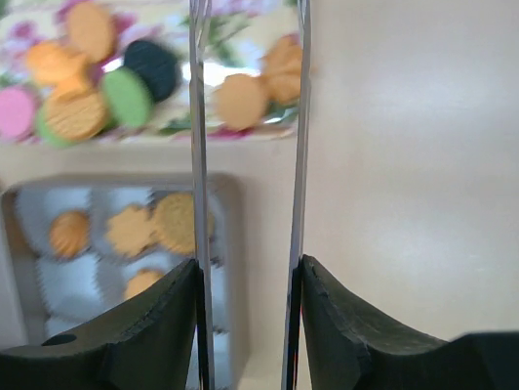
In camera-relative terms, what left/right, up/down and forward/back movement carries the floral tray at column 0, row 18 to the position of the round orange cookie at column 240, row 97?
(A) left by 19.6 cm, up by 7.5 cm, back by 3.2 cm (B) right by 19.6 cm, down by 7.5 cm, back by 3.2 cm (C) left by 19.6 cm, down by 7.5 cm, back by 3.2 cm (D) right by 19.6 cm, up by 7.5 cm, back by 3.2 cm
B
Is the round orange cookie narrow enough for gripper fingers that max out at 2 cm?
(A) No (B) Yes
A
